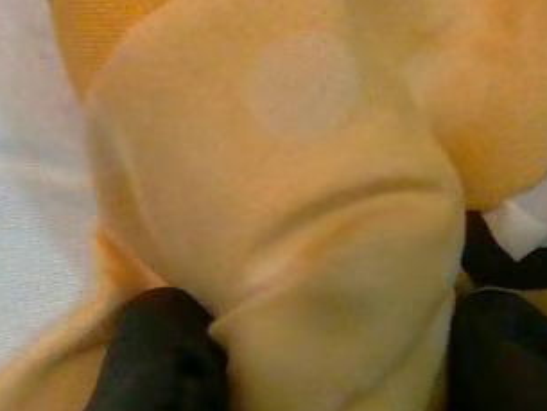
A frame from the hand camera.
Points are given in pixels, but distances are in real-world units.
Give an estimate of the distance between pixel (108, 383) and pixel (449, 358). Roughly 34 mm.
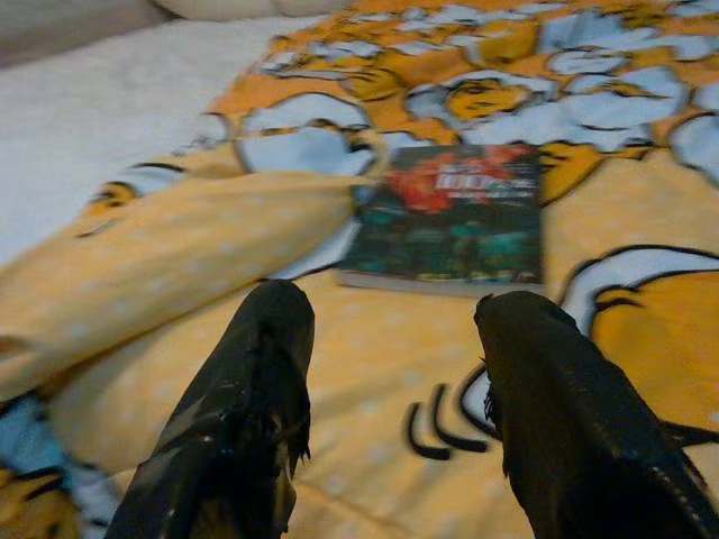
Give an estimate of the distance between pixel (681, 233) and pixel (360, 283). Roughly 229 mm.
